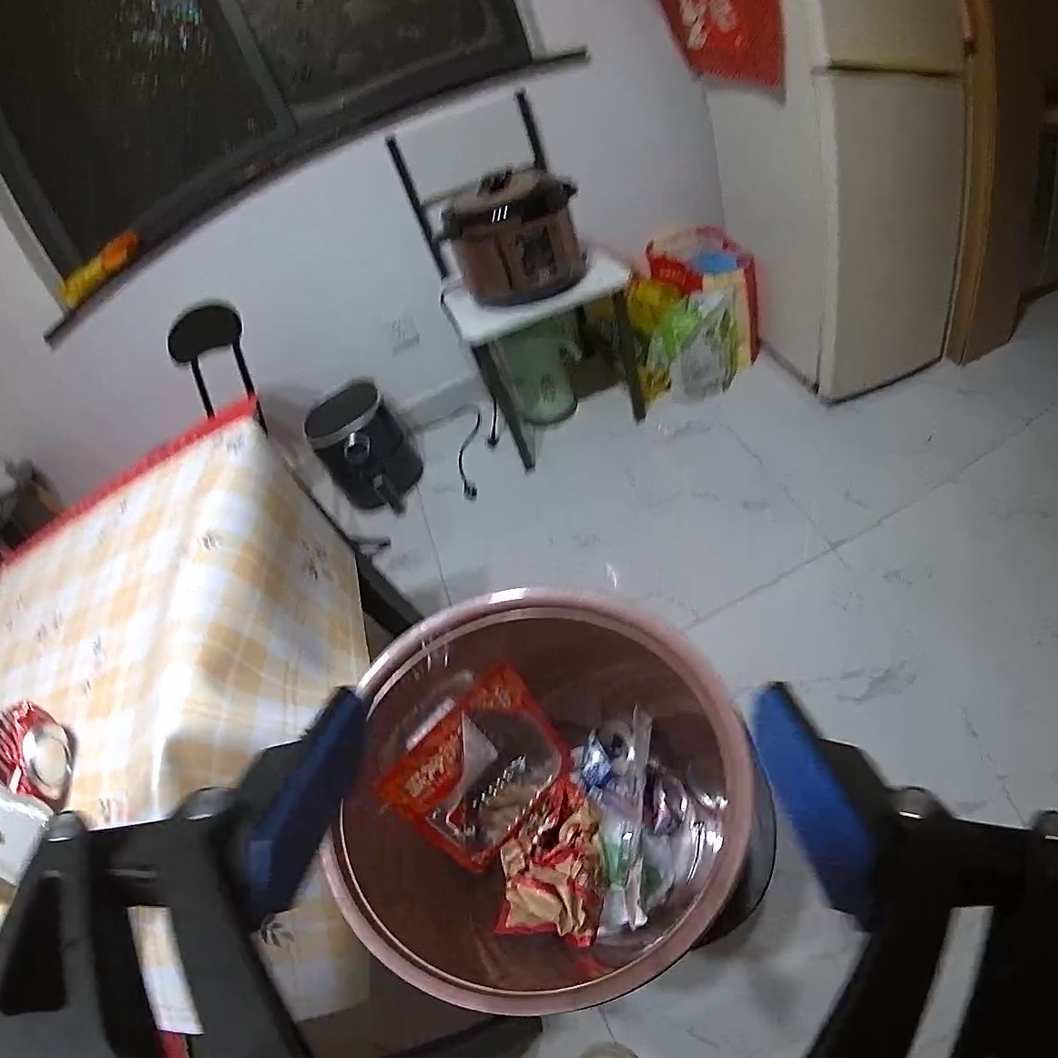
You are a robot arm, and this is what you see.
Operator: For someone behind the camera facing the same way, is the round pink trash bin at pixel [731, 734] on their left-hand side? Answer in JSON.
Robot: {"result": "no"}
Operator: Pushing the black air fryer rightward: does that bring it nearer the image centre? Answer in JSON.
Robot: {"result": "yes"}
Operator: Suppose a fan blew on the black air fryer from the side that faces away from the centre of the picture. Which way would it get pushed, left or right? Answer in JSON.
Robot: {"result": "right"}
